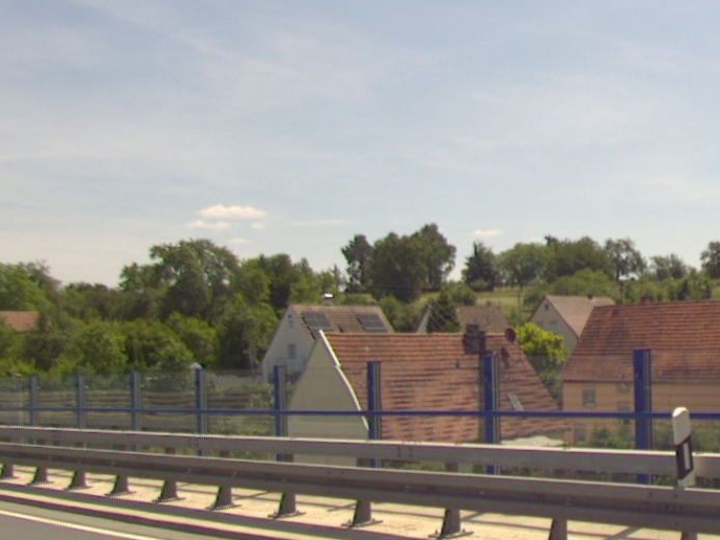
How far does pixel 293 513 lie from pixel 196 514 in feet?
4.79

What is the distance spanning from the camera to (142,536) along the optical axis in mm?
11486

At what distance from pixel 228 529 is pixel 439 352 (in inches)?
1888

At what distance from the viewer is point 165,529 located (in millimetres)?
11843

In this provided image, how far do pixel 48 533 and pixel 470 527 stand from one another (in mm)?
5119

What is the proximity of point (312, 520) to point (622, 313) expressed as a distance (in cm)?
6535

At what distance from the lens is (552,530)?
357 inches

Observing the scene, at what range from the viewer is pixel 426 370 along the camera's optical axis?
187 feet

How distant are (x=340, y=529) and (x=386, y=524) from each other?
0.46 m

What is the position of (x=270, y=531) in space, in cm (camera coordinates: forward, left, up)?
(1063, 86, -252)

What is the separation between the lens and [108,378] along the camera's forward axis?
7904 cm

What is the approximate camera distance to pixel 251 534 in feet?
34.6

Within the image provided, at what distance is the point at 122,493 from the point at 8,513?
1.37 m

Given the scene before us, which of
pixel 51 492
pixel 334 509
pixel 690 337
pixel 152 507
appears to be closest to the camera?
pixel 334 509

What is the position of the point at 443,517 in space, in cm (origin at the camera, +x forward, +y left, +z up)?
(937, -75, -217)

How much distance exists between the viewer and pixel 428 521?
33.6 feet

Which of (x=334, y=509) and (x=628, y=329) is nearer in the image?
(x=334, y=509)

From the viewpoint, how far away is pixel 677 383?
213ft

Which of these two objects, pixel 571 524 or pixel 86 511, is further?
pixel 86 511

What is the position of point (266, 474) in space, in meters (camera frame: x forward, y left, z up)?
(11.31, 0.95, -2.10)

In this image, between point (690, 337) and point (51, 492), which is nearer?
point (51, 492)

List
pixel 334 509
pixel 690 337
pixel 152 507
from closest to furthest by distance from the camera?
pixel 334 509, pixel 152 507, pixel 690 337

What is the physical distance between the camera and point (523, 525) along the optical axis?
9.49 metres
